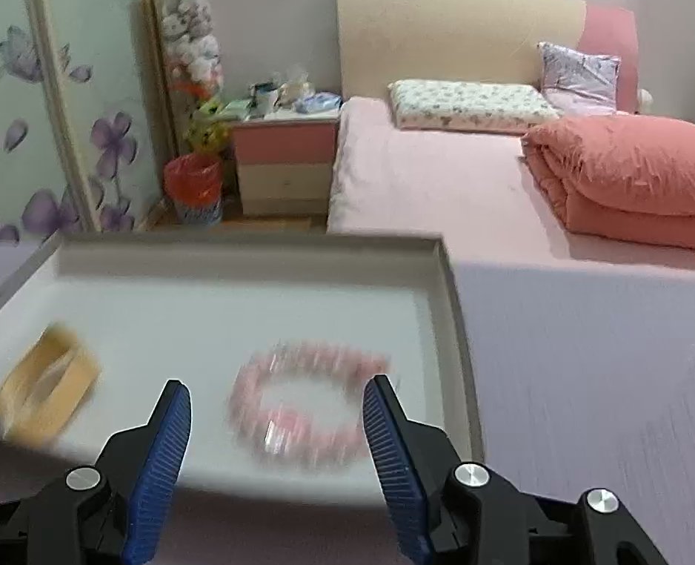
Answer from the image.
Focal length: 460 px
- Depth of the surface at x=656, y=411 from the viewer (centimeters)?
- 22.6 cm, roughly.
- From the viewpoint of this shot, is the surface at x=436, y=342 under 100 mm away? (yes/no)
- no
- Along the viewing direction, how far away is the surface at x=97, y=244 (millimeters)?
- Looks like 346 mm.
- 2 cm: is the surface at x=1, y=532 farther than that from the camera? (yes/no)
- yes
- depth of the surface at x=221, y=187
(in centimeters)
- Its depth is about 205.5 cm.
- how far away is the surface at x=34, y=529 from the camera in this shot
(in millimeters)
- About 53 mm.
